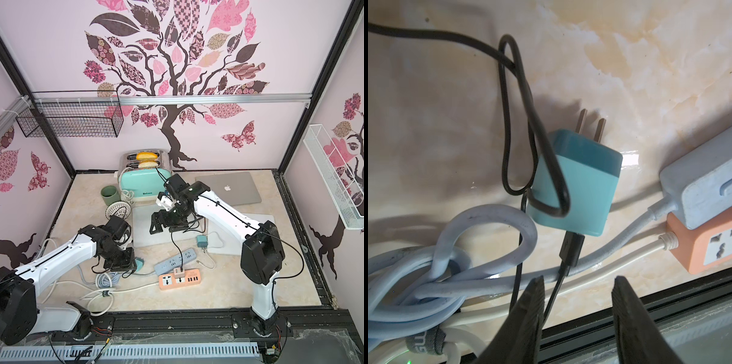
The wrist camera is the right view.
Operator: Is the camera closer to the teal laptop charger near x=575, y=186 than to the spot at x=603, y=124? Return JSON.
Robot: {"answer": true}
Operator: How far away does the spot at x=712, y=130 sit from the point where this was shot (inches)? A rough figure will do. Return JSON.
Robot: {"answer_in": 5}
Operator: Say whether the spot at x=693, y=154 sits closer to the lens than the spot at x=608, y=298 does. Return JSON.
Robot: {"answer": true}
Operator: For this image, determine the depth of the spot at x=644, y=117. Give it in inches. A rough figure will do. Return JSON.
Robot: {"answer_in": 5}
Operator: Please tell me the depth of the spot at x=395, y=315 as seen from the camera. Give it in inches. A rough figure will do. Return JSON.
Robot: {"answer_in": 5}
